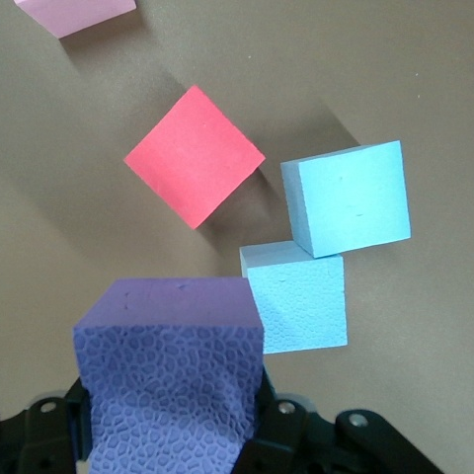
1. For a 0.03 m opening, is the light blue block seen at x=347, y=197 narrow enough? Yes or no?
No
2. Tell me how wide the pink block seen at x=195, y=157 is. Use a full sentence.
The pink block seen at x=195, y=157 has a width of 0.061 m.
